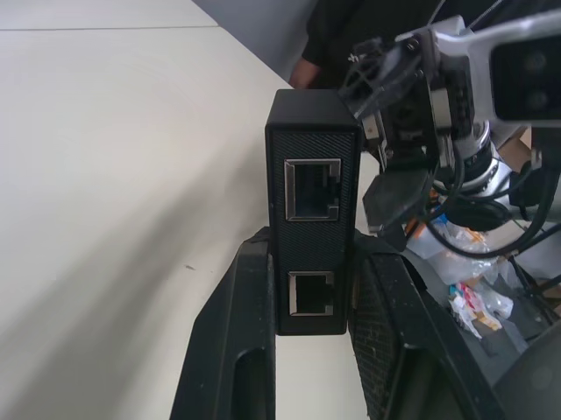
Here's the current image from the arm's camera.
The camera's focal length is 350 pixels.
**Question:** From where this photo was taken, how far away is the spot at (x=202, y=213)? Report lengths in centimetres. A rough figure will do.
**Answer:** Somewhere near 27 cm.

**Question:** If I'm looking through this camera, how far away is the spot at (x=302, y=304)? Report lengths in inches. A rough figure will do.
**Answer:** Roughly 3 in from the viewpoint.

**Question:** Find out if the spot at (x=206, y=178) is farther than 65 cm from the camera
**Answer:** no

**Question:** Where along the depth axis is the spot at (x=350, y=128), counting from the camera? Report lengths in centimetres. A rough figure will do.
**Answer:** 7 cm, roughly.

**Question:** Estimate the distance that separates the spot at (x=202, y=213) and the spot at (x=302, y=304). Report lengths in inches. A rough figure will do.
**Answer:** 8 in or so.

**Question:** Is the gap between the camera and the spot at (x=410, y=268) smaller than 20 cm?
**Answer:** yes

